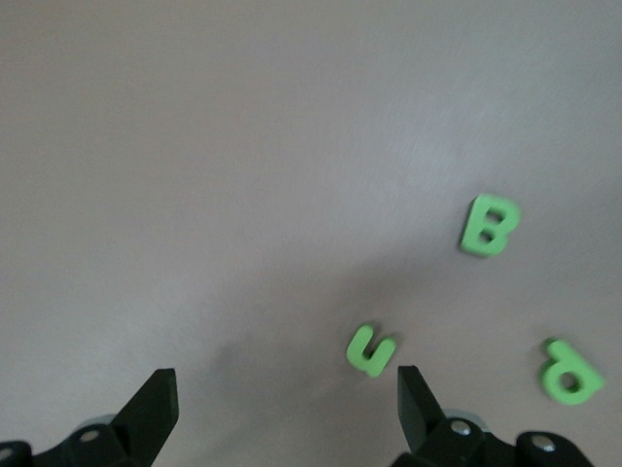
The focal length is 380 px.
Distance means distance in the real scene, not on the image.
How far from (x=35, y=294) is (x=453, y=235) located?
0.22 meters

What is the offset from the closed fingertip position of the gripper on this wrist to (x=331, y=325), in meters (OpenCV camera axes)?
(0.020, -0.015, 0.023)

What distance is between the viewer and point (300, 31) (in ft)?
0.58

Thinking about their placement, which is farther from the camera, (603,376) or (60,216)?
(60,216)

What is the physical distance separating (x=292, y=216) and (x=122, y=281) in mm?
98

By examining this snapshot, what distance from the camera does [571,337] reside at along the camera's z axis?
172mm

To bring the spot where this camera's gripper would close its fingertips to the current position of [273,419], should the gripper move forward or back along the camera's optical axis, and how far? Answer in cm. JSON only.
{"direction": "forward", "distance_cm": 3.1}

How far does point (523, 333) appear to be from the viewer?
17.5 centimetres

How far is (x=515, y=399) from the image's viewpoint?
17.8cm

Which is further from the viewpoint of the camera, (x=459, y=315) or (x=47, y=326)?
(x=47, y=326)

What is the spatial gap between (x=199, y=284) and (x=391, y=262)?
0.10 meters

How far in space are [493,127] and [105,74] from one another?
0.19m

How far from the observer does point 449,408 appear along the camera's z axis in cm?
18.2

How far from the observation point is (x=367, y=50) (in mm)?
173

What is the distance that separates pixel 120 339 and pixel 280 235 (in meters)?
0.11

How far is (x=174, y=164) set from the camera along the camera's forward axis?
0.622 ft

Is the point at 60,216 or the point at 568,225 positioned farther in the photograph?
the point at 60,216

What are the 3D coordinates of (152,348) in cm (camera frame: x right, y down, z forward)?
(-8.6, 6.1, 20.0)

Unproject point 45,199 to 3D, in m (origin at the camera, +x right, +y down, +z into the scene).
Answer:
(-0.144, -0.019, 0.200)

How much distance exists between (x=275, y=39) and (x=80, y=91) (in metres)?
0.10

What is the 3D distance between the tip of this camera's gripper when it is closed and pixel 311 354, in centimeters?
2.7

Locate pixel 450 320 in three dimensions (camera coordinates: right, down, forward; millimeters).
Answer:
(65, 41, 179)

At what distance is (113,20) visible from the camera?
0.615ft

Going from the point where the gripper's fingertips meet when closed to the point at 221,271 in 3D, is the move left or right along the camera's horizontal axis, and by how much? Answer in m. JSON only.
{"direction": "left", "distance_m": 0.036}

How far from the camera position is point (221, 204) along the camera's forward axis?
18.8cm
